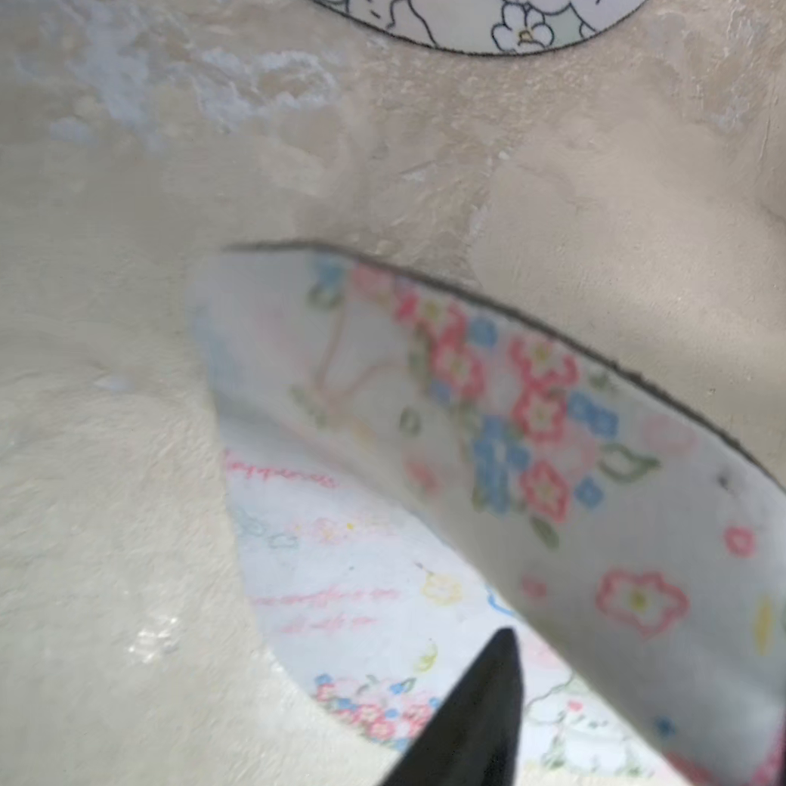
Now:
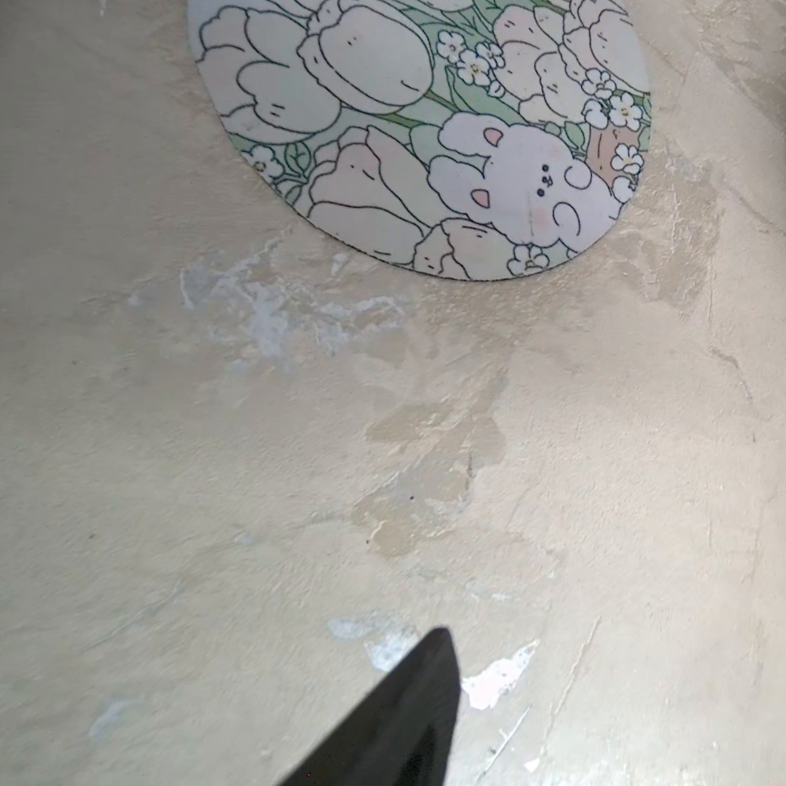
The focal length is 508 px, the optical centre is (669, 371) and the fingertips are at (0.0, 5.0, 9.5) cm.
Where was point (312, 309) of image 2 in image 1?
[187, 54]
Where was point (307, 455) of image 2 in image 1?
[197, 278]
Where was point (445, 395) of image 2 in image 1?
[399, 217]
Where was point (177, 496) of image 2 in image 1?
out of view
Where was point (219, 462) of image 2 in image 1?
[58, 273]
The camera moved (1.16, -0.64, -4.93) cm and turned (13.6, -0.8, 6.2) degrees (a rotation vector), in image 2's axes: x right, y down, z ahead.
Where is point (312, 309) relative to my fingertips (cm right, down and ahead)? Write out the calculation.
Same point in image 1: (187, 54)
Lens distortion: small
With the camera's turn undone = (187, 54) rotated by (-13.6, 0.8, -6.2) degrees = (223, 250)
Shift in x = 223 - 312 = -89 px
Pixels from centre = 223 - 669 = -446 px
Depth = (focal length · move right - pixels from centre · move ahead) / shift = (508 · 1.16 - (-446) · (-4.93)) / (-89) = (589.28 - 2198.78) / (-89) = -1609.5 / (-89) = 18.1 cm
Right of the camera = (x - centre x) · depth / focal length = (312 - 669) · 18.1 / 508 = -12.7 cm
Down from the camera = (y - centre y) · depth / focal length = (309 - 371) · 18.1 / 508 = -2.2 cm
From the fingertips = (right, down, depth) - fingertips = (-12.7, -2.2, 18.1) - (0.0, 5.0, 9.5) = (-12.7, -7.2, 8.6) cm
Between the fingers? no
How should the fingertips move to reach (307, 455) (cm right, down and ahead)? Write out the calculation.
Same point in image 1: (197, 278)
Lens distortion: small
With the camera's turn undone = (197, 278) rotated by (-13.6, 0.8, -6.2) degrees = (211, 450)
Shift in x = 211 - 307 = -96 px
Pixels from centre = 211 - 669 = -458 px
Depth = (focal length · move right - pixels from centre · move ahead) / shift = (508 · 1.16 - (-458) · (-4.93)) / (-96) = (589.28 - 2257.94) / (-96) = -1668.66 / (-96) = 17.4 cm
Right of the camera ≈ -12.4 cm
Down from the camera ≈ 2.7 cm
From the fingertips = (right, down, depth) - fingertips = (-12.4, 2.7, 17.4) - (0.0, 5.0, 9.5) = (-12.4, -2.3, 7.9) cm
Between the fingers? no
